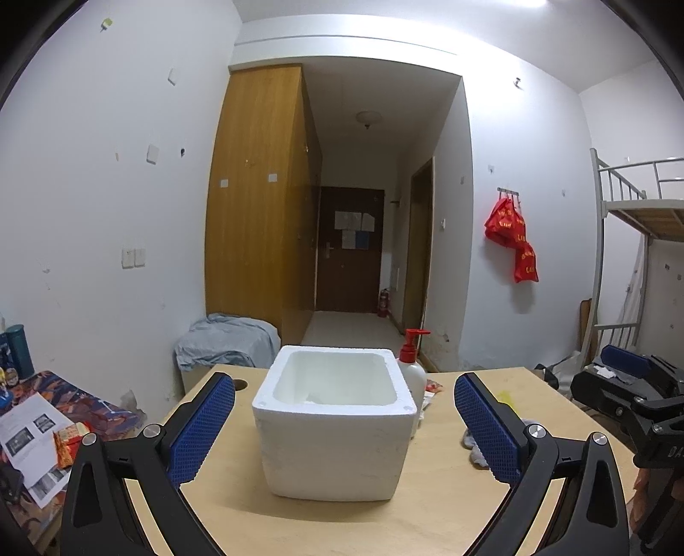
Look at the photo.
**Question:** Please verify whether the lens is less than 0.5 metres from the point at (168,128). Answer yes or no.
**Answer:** No

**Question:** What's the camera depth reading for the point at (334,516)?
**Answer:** 0.25 metres

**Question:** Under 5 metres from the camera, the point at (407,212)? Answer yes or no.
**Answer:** Yes

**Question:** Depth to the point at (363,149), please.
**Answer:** 3.54 metres

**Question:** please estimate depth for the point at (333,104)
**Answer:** 2.17 metres

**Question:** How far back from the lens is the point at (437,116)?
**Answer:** 2.03 metres

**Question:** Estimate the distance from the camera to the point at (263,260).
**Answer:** 1.71 metres

